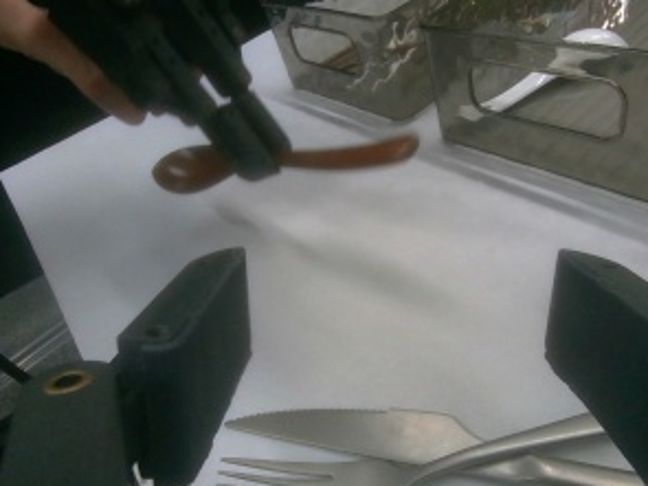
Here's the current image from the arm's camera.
### What distance separates the surface at (x=176, y=201) from the camera? [millimeters]
354 millimetres.

### Can you tell how far the surface at (x=607, y=478) is from the camera? [millimeters]
146 millimetres.

### What's the camera's distance to the surface at (x=198, y=229)? [millimeters]
319 millimetres.

### Compute the depth of the surface at (x=552, y=392) in camera coordinates. [millimeters]
175 millimetres.

### am i right that the surface at (x=99, y=229) is further from camera than the surface at (x=192, y=100)
Yes.

### Compute the depth of the surface at (x=326, y=275) in camera coordinates. [millimeters]
255 millimetres.

